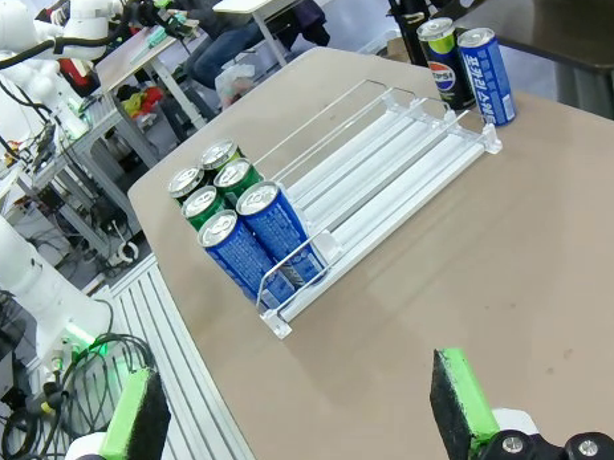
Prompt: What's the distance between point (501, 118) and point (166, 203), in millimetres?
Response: 644 millimetres.

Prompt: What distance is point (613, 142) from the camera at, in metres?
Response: 0.508 metres.

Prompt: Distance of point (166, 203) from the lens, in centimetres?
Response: 93.9 centimetres.

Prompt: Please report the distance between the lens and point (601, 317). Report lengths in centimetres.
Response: 38.1 centimetres.

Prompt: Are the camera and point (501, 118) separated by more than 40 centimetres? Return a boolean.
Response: True

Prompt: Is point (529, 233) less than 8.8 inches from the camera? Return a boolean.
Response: False

